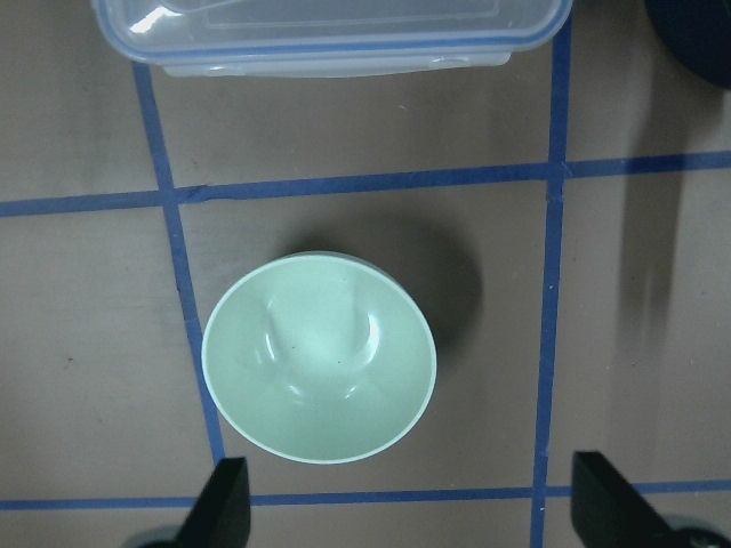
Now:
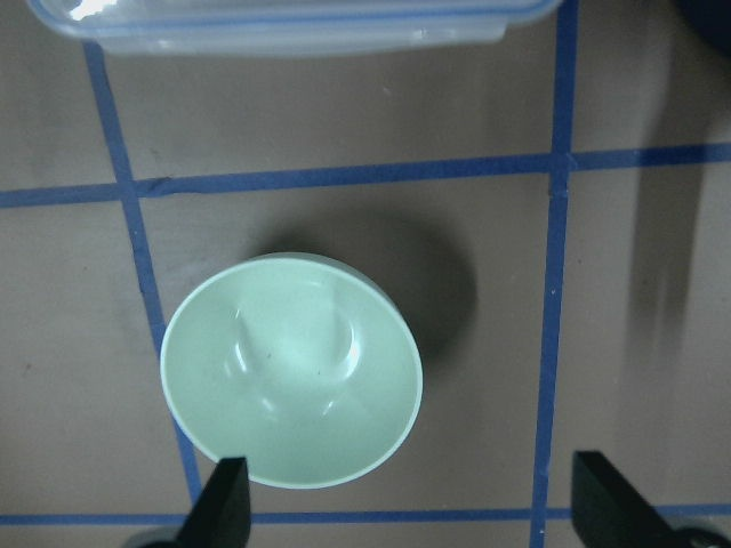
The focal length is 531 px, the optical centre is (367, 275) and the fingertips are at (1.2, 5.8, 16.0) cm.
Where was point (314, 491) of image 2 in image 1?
[335, 466]
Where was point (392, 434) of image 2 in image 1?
[407, 416]
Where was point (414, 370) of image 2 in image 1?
[429, 358]
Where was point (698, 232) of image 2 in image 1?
[679, 233]
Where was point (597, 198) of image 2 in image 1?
[589, 202]
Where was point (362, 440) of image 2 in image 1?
[379, 421]
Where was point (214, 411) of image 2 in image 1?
[246, 396]
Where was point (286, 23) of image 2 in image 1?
[323, 49]
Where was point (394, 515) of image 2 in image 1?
[407, 494]
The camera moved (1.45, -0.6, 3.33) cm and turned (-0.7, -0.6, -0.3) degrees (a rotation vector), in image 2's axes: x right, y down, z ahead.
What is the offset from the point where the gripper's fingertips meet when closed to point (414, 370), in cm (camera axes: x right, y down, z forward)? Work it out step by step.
In image 1: (429, 358)
Lens distortion: small
Without the rotation = (429, 358) rotated by (0.7, 0.6, 0.3) degrees = (434, 352)
Parallax in x = 434 − 414 = 20 px
Pixels from centre = 434 − 367 = 67 px
Depth = (focal length × move right − pixels from centre × move ahead) ÷ parallax = (531 × 1.45 − 67 × 3.33) ÷ 20 = (769.95 − 223.11) ÷ 20 = 546.84 ÷ 20 = 27.3 cm
Right of the camera = (x − centre x) × depth ÷ focal length = (414 − 367) × 27.3 ÷ 531 = 2.4 cm
Down from the camera = (y − centre y) × depth ÷ focal length = (370 − 275) × 27.3 ÷ 531 = 4.9 cm
Offset = (right, down, depth) − fingertips = (2.4, 4.9, 27.3) − (1.2, 5.8, 16.0) = (1.2, -0.9, 11.3) cm
Between the fingers? no
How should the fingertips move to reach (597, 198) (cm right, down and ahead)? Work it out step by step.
In image 1: (589, 202)
Lens distortion: small
Without the rotation = (589, 202) rotated by (0.7, 0.6, 0.3) degrees = (596, 196)
Parallax in y = 196 − 198 = -2 px, too small to triangulate
Depth by eye ≈ 28.4 cm
Right of the camera = (x − centre x) × depth ÷ focal length = (597 − 367) × 28.4 ÷ 531 = 12.3 cm
Down from the camera = (y − centre y) × depth ÷ focal length = (198 − 275) × 28.4 ÷ 531 = -4.1 cm
Offset = (right, down, depth) − fingertips = (12.3, -4.1, 28.4) − (1.2, 5.8, 16.0) = (11.1, -9.9, 12.4) cm
Between the fingers? no
